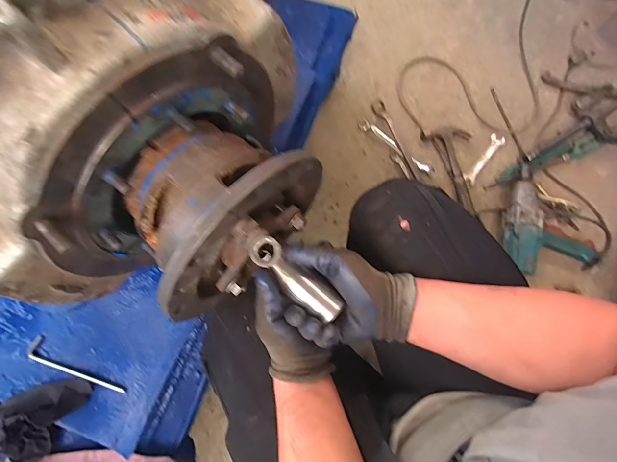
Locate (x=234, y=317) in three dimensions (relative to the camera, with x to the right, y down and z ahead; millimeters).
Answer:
(-107, 124, 485)

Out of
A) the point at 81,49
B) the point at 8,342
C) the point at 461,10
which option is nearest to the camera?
the point at 81,49

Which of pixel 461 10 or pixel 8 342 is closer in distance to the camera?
pixel 8 342

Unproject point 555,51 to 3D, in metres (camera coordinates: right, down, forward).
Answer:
(0.705, -0.513, 0.984)

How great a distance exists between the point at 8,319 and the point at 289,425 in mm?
571

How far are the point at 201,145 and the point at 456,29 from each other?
996mm

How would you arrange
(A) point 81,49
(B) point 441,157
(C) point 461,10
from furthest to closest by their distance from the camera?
(C) point 461,10, (B) point 441,157, (A) point 81,49

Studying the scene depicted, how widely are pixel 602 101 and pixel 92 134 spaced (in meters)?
1.179

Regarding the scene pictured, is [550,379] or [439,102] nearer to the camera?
[550,379]

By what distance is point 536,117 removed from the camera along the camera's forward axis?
0.954 metres

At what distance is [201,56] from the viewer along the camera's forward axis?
33.0cm

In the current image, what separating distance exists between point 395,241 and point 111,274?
0.375 metres

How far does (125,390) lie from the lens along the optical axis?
58.6 cm

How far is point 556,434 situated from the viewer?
0.261 meters

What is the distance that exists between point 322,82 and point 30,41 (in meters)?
0.582

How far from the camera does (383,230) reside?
42.4 cm

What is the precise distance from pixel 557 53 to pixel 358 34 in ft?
1.867

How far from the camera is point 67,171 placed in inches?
11.75

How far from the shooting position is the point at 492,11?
101.6cm

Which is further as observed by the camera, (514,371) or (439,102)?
(439,102)

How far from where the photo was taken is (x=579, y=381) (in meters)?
0.325

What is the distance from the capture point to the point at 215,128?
1.412 ft

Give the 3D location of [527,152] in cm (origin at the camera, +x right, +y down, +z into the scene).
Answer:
(58.9, -21.0, 92.4)
